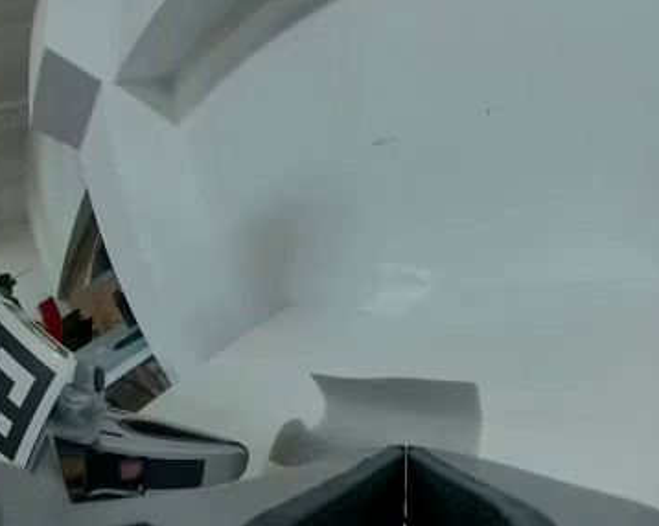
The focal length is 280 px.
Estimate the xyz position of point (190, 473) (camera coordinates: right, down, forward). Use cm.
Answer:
(-9.9, 12.8, 15.1)

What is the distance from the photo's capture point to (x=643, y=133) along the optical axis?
0.206 meters

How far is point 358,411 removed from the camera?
9.65 inches

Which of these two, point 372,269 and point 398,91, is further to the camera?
point 372,269

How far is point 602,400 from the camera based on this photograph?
0.134 m

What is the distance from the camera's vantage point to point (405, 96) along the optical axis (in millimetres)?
399

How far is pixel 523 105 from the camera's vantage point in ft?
0.989

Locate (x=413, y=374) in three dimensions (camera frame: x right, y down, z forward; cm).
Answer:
(8.8, 12.2, 27.9)

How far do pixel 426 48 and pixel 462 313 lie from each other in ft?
1.325

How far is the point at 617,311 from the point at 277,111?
2.174 ft

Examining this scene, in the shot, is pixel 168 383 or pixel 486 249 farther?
pixel 168 383

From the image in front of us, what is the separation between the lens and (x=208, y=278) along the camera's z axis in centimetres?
79.2

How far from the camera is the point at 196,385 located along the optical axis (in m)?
0.441

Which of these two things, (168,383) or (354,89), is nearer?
(354,89)

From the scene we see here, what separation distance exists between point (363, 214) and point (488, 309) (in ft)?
0.902

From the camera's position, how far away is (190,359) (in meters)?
0.752

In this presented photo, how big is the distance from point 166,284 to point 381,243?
0.556 m
